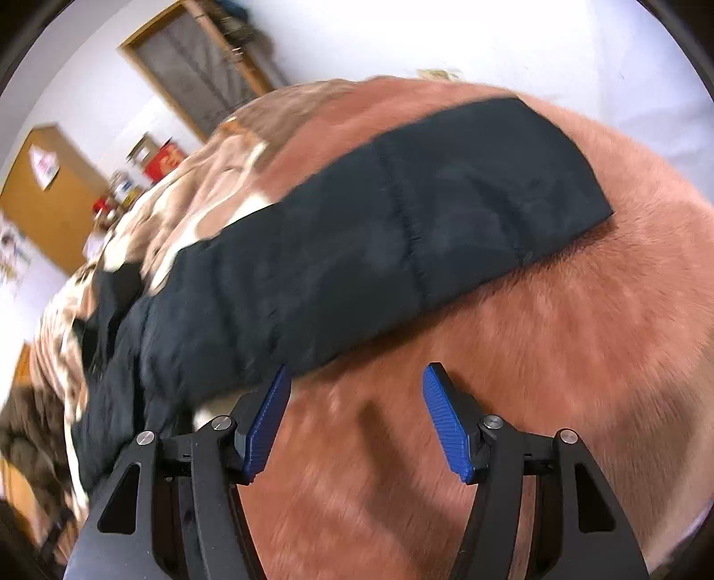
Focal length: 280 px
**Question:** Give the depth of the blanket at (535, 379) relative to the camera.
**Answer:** approx. 3.6 inches

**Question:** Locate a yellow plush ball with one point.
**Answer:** yellow plush ball not found

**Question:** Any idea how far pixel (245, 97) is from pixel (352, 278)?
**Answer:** approx. 123.4 inches

